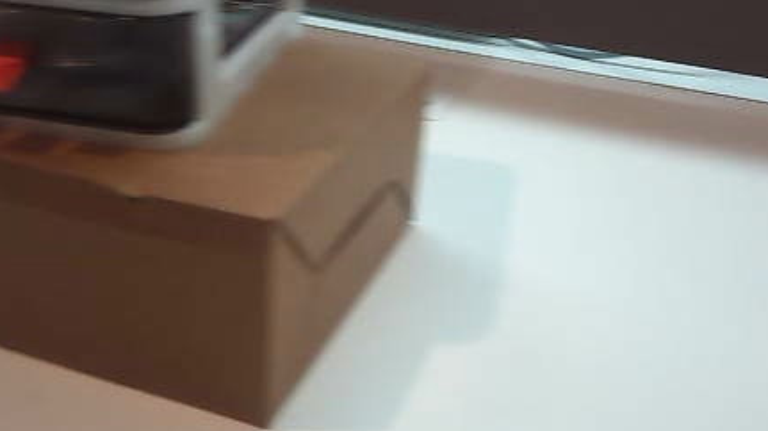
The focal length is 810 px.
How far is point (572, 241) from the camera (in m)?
0.438
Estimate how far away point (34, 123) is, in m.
0.298
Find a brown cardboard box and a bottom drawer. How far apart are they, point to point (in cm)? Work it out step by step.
Brown cardboard box: pixel (187, 276), depth ≈ 28.2 cm
Bottom drawer: pixel (109, 72), depth ≈ 28.3 cm
Offset across the image ≈ 7.7 cm
Depth offset = 28.3 - 28.2 = 0.1 cm
Total distance = √(offset across the image² + depth offset²) = √(7.7² + 0.1²) = 7.7 cm
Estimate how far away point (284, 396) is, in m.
0.314
